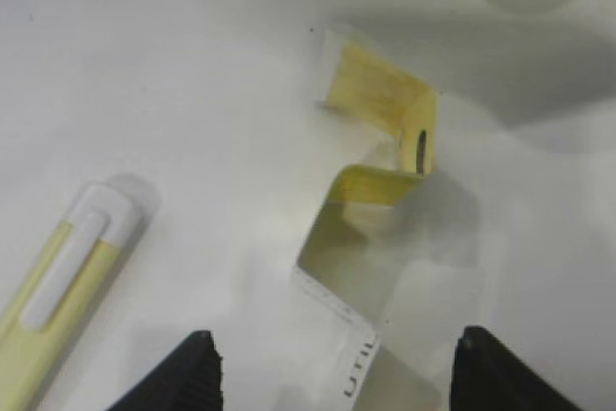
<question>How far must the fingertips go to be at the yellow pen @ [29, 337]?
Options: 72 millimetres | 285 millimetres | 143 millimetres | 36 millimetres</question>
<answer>72 millimetres</answer>
